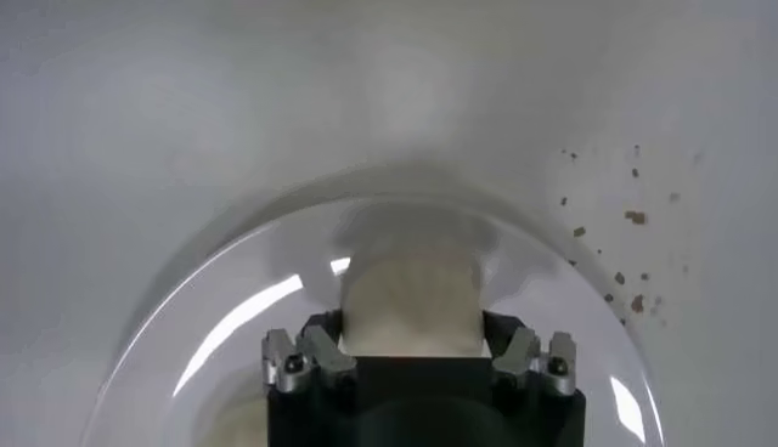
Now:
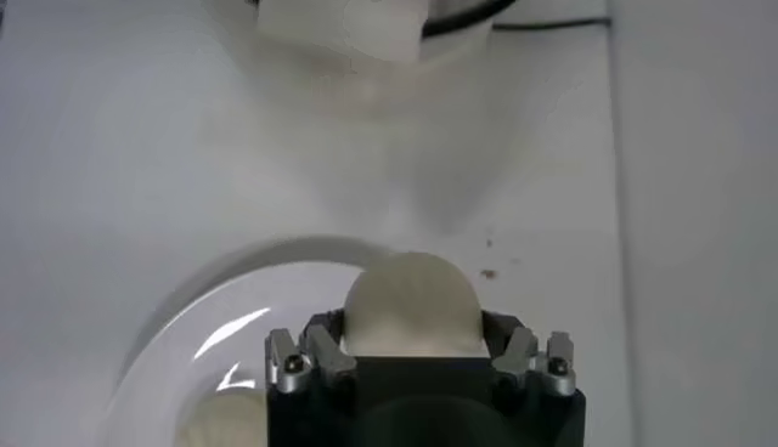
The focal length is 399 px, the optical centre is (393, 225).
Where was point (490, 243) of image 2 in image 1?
[636, 173]
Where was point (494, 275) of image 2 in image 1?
[644, 218]
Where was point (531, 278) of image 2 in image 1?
[699, 224]
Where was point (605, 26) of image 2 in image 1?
out of view
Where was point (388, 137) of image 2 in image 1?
[482, 18]
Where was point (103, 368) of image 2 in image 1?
[88, 360]
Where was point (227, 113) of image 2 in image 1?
out of view
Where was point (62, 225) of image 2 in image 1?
[17, 154]
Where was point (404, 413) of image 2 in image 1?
on the gripper
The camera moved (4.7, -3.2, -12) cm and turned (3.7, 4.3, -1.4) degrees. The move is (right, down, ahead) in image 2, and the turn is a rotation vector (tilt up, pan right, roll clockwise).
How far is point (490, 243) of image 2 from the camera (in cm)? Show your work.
In image 1: (636, 173)
Lens distortion: small
Corrected for the turn = (636, 173) rotated by (-3.7, -4.3, 1.4) degrees = (596, 206)
Disparity in x = 596 - 490 = 106 px
Pixels from centre = 596 - 393 = 203 px
Depth = (focal length × move right - pixels from centre × move ahead) / disparity = (399 × 4.7 - 203 × (-12)) / 106 = (1875.3 - (-2436)) / 106 = 4311.3 / 106 = 40.7 cm
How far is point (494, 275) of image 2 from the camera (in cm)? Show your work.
In image 1: (644, 218)
Lens distortion: small
Corrected for the turn = (644, 218) rotated by (-3.7, -4.3, 1.4) degrees = (604, 249)
Disparity in x = 604 - 494 = 110 px
Pixels from centre = 604 - 393 = 211 px
Depth = (focal length × move right - pixels from centre × move ahead) / disparity = (399 × 4.7 - 211 × (-12)) / 110 = (1875.3 - (-2532)) / 110 = 4407.3 / 110 = 40.1 cm
